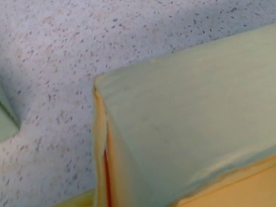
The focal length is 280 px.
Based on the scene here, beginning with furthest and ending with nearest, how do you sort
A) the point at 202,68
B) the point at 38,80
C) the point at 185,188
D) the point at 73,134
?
the point at 38,80 > the point at 73,134 > the point at 202,68 > the point at 185,188

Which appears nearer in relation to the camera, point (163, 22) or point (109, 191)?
point (109, 191)

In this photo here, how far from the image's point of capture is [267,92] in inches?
3.56

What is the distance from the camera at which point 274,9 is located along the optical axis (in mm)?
257

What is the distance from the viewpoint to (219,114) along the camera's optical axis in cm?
8.4

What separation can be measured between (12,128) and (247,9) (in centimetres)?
22.6

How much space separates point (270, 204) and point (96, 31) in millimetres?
191

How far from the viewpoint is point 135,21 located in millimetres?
259

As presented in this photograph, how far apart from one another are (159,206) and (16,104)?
182 millimetres

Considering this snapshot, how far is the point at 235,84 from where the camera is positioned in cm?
9.2

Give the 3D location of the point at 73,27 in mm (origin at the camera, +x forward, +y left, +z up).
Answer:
(258, 61, 72)

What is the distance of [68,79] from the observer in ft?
0.743

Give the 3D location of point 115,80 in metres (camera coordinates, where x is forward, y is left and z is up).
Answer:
(0.091, 0.007, 0.008)

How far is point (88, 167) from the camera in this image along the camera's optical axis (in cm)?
18.6

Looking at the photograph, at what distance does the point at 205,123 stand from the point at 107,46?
0.177m

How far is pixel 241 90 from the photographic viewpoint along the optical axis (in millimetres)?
90

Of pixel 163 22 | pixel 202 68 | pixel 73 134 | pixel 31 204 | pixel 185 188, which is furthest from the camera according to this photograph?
pixel 163 22

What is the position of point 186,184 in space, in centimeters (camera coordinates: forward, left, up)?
(7.0, -1.2, -2.0)

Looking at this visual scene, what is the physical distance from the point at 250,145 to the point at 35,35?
0.231 meters

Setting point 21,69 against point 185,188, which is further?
point 21,69

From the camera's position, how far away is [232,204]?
0.151 m

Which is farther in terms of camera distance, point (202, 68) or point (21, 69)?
point (21, 69)
